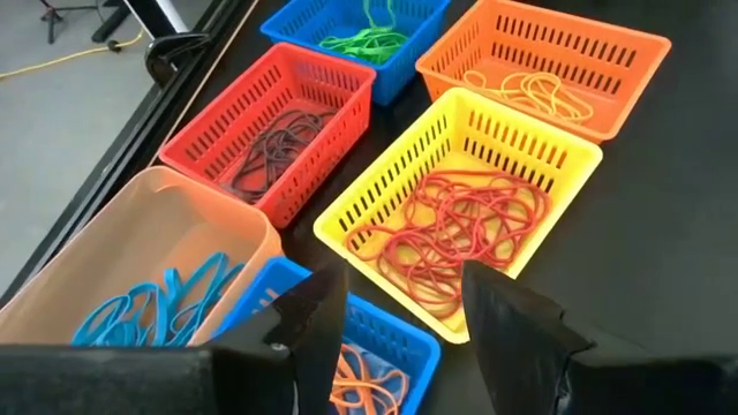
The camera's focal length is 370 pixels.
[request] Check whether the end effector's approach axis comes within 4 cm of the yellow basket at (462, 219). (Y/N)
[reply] N
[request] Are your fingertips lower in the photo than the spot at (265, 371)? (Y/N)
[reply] N.
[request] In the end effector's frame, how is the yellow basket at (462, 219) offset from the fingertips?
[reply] Using the gripper's own axes, the move from the fingertips to the yellow basket at (462, 219) is 5.6 cm to the right, 4.5 cm down and 16.1 cm forward.
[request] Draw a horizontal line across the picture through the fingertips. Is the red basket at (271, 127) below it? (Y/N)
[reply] N.
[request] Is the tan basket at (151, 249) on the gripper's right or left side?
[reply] The tan basket at (151, 249)? left.
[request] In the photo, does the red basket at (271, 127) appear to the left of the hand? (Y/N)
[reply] Y
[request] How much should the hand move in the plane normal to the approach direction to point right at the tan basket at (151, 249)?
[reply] The alignment correction needed for the tan basket at (151, 249) in the tool frame is 18.6 cm to the left and 7.3 cm down.
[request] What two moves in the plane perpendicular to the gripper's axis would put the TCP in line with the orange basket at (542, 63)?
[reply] Move 14.3 cm to the right and 6.6 cm up.
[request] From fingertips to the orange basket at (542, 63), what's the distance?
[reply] 30.8 cm, roughly.
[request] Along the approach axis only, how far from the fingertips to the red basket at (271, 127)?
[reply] Close to 26.9 cm.
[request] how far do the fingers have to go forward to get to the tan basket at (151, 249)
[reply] Approximately 16.9 cm.
